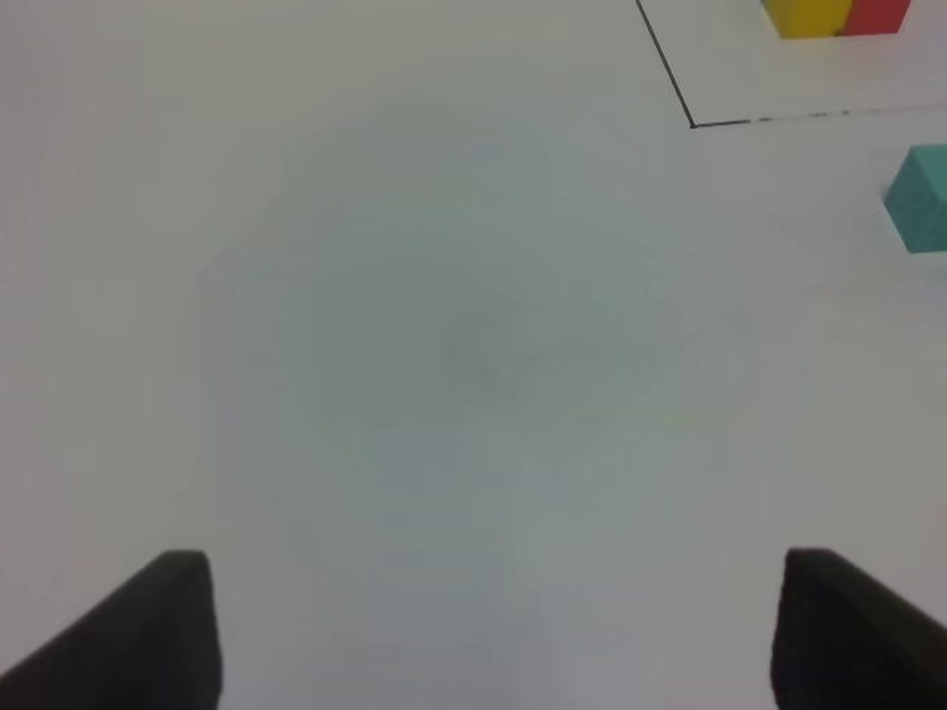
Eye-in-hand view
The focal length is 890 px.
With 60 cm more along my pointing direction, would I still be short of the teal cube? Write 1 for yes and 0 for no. 0
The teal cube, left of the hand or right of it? right
